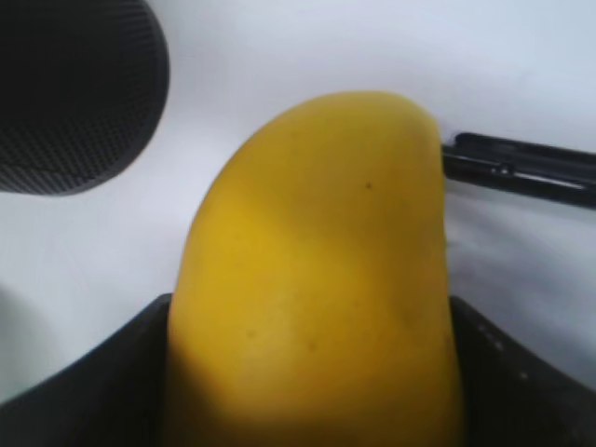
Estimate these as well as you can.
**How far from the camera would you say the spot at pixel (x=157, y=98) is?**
approximately 14.3 cm

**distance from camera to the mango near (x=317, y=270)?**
approximately 7.8 cm

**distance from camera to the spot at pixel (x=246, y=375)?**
approximately 7.4 cm

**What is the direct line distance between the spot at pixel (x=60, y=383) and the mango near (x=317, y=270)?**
approximately 4.7 cm

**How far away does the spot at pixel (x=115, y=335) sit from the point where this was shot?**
approximately 9.5 cm

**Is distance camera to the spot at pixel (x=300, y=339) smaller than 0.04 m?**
no

